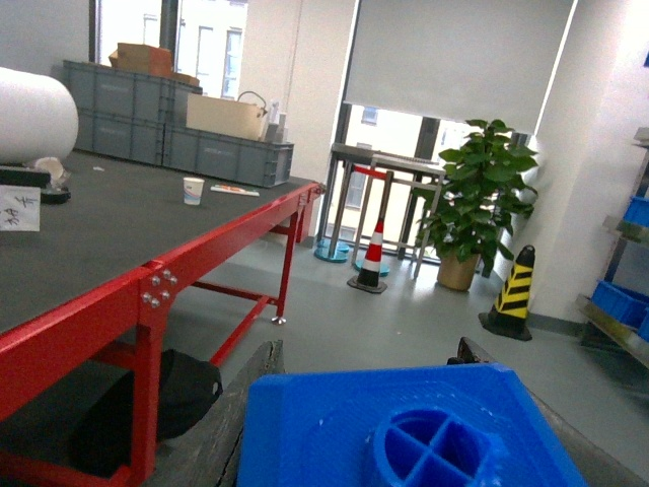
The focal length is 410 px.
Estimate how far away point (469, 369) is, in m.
0.072
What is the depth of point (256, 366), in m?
0.087
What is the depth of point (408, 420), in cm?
6.3
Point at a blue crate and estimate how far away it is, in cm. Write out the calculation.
Position in the image: (449, 426)
Edges: (244, 425), (548, 425)
Size in the image = 548 − 244 = 304 px
Real size ≈ 4.7 cm
Distance = focal length × real size / size in the image = 410 × 4.7 / 304 = 6.3 cm
